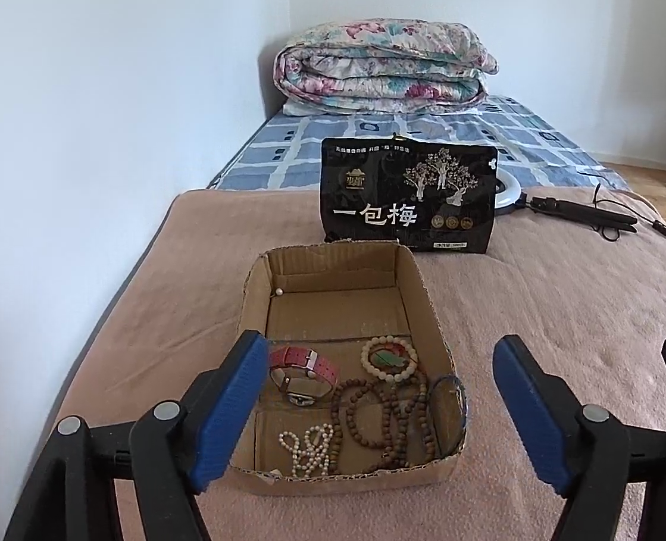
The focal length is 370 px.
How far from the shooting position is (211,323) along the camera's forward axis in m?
0.408

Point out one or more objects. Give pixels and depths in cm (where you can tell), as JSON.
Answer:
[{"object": "pale bead bracelet", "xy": [391, 359]}, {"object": "black snack bag", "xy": [409, 194], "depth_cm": 46.8}, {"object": "white pearl strand", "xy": [308, 450]}, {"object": "shallow cardboard box", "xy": [438, 319]}, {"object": "folded floral quilt", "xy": [382, 66], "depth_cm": 104.0}, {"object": "blue bangle", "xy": [450, 393]}]

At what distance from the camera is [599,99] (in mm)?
1373

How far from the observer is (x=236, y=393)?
3.71 inches

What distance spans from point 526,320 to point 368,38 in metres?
0.978

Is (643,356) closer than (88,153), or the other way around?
(643,356)

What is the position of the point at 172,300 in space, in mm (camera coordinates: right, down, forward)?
(-207, 41, 440)

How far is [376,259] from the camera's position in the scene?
420mm

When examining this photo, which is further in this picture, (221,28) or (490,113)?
(490,113)

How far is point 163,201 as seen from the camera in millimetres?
592

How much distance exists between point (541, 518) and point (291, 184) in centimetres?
67.1

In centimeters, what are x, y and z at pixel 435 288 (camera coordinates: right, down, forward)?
(12.4, 2.3, 43.6)

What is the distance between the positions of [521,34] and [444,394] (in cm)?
171.0

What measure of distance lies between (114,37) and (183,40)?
0.730ft

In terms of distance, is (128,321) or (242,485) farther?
(128,321)

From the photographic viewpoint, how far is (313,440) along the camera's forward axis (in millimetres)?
287

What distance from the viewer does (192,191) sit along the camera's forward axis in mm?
640

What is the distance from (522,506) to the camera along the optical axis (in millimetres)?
219
